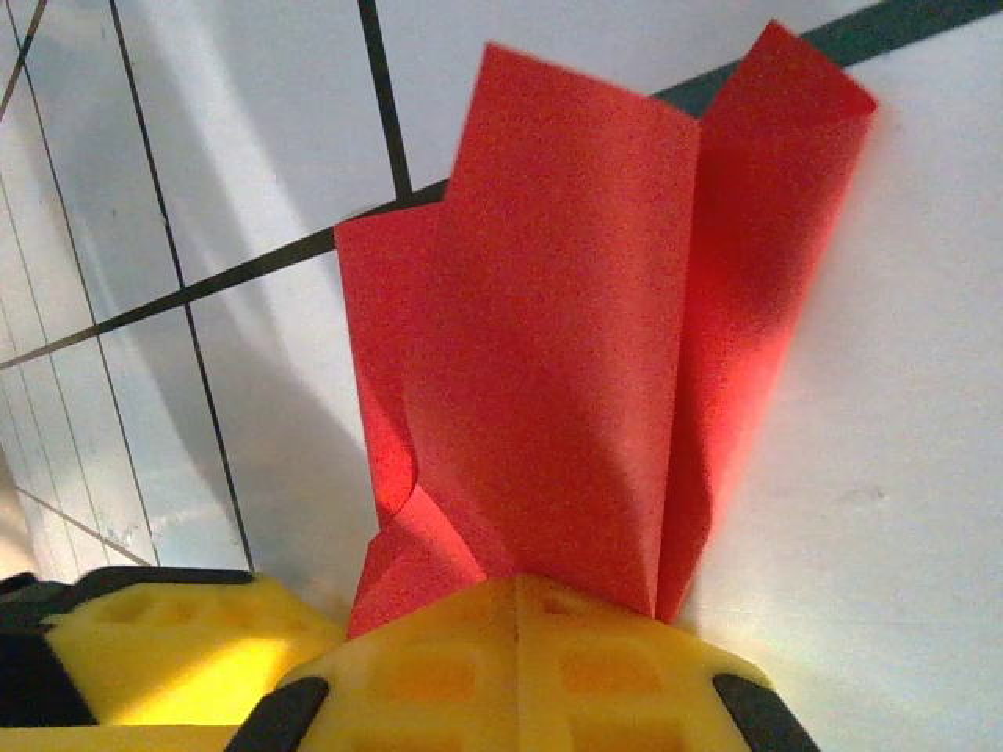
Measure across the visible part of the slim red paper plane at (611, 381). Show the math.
Physical size ≈ 6.0 cm
Opposite edges: (601, 83), (620, 601)
Apparent size = √((620 − 601)² + (601 − 83)²) = 518 px
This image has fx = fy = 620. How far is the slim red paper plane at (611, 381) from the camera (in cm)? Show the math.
Depth = focal length × physical size ÷ apparent size = 620 × 6.0 ÷ 518 = 7.2 cm
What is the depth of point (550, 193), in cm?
6.6
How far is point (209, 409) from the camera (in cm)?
17.0
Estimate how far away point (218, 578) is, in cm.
14.1
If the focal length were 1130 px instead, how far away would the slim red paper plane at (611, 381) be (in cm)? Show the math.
Depth = focal length × physical size ÷ apparent size = 1130 × 6.0 ÷ 518 = 13.1 cm
